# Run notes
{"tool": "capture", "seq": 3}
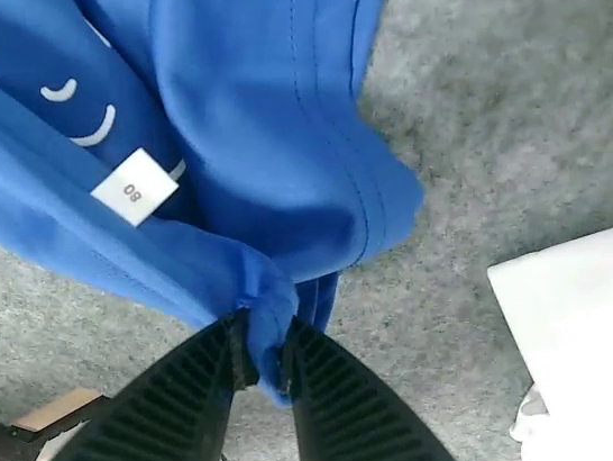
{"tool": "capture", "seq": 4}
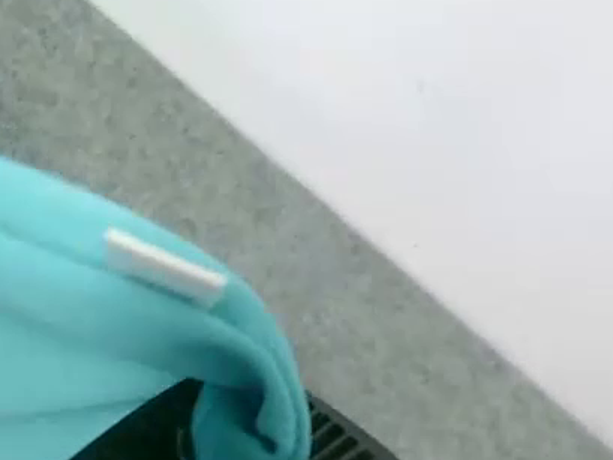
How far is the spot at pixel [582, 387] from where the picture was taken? It's about 606 millimetres away.
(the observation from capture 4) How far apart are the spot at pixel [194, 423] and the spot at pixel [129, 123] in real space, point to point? Straight line: 376 millimetres.
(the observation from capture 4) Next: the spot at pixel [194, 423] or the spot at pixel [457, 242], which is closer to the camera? It's the spot at pixel [194, 423].
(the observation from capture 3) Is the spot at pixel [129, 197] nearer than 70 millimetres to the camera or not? No
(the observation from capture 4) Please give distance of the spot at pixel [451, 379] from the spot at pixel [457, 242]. 111 millimetres or so.
